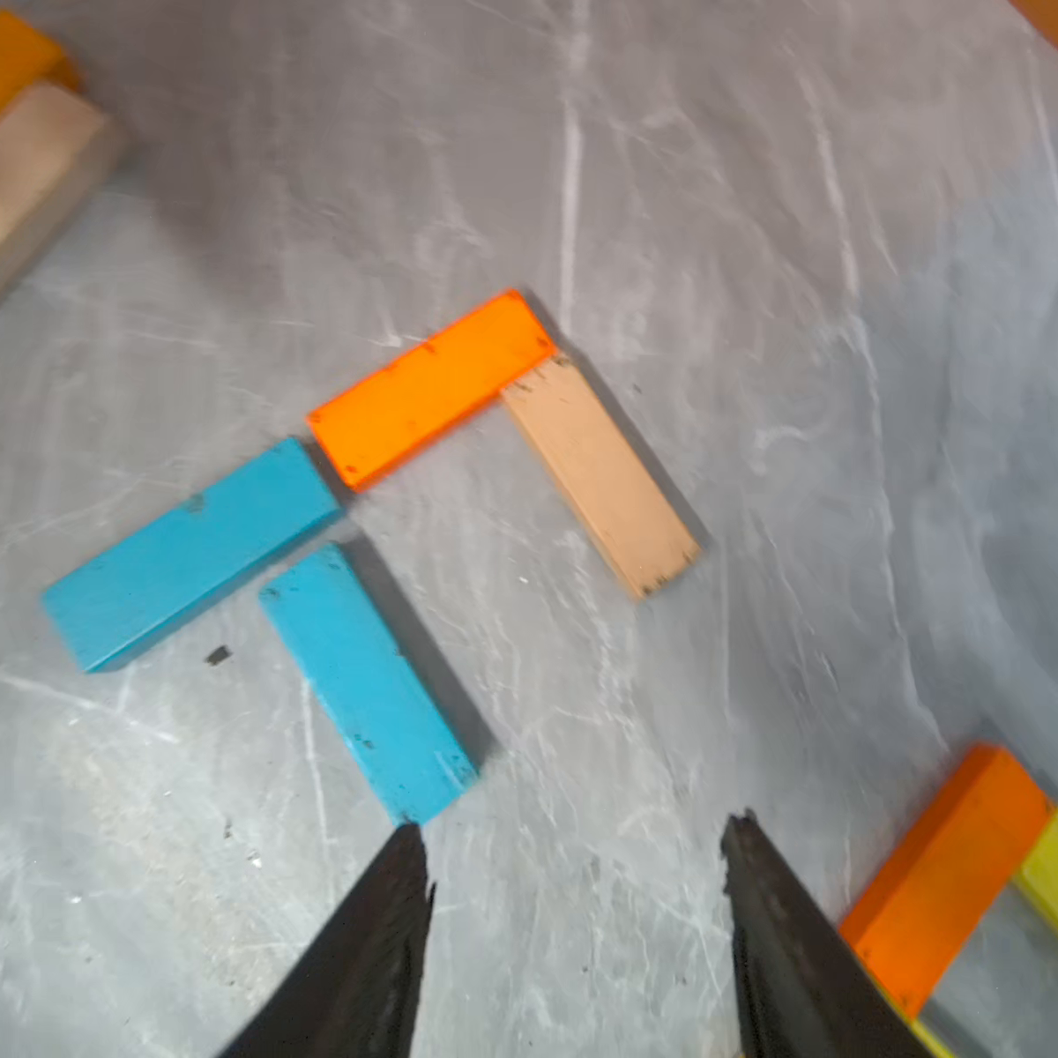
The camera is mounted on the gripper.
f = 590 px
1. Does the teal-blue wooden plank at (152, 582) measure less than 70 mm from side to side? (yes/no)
yes
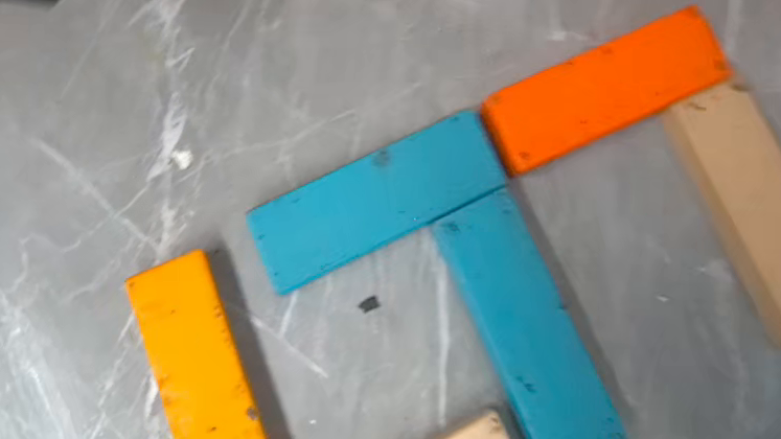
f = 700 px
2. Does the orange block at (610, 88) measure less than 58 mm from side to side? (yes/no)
yes
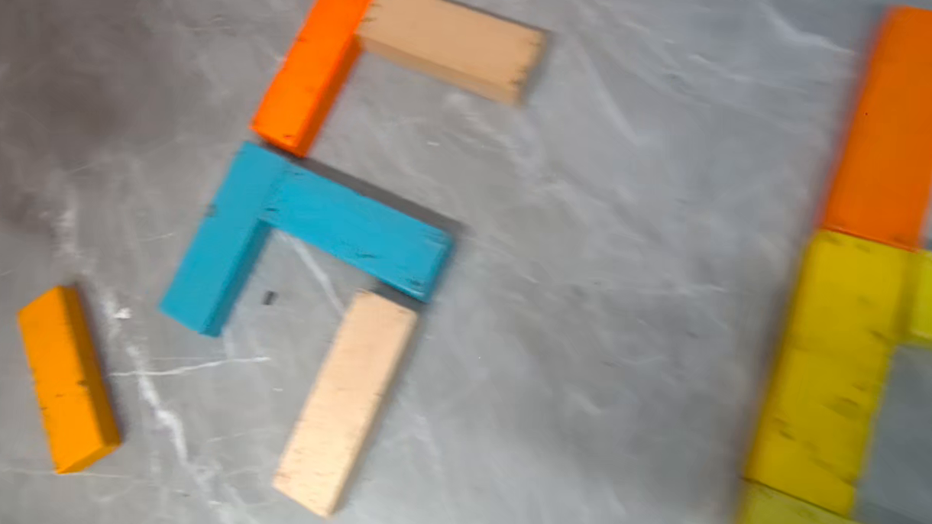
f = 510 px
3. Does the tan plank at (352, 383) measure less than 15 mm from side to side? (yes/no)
no
